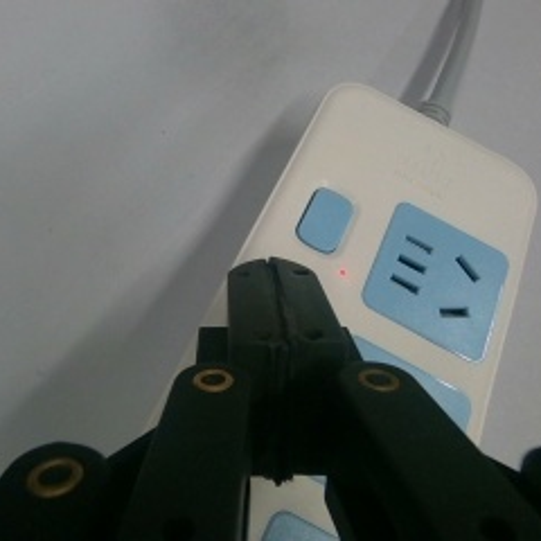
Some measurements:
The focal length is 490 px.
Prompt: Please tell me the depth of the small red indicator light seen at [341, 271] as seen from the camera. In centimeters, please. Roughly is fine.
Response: 12

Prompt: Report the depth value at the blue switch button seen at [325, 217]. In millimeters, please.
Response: 128

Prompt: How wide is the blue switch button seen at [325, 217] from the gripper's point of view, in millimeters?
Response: 12

